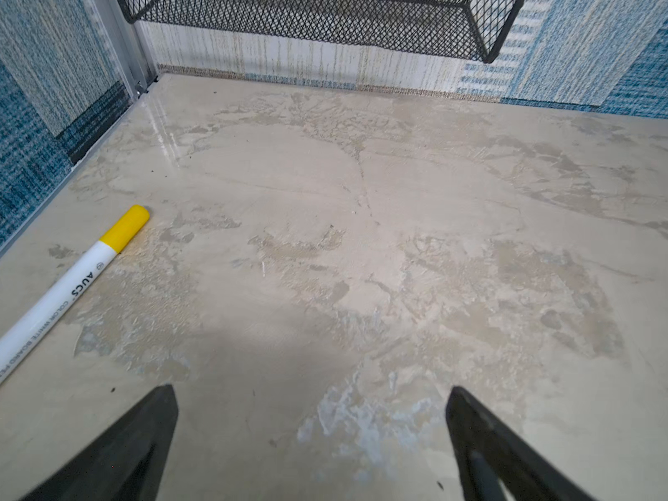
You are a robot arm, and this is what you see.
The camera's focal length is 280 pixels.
[INFO] the point at <467, 239> z distance from camera: 9.2 inches
[INFO] the white whiteboard marker @ <48, 303> z distance from camera: 6.1 inches
[INFO] the point at <592, 391> z distance from camera: 7.0 inches
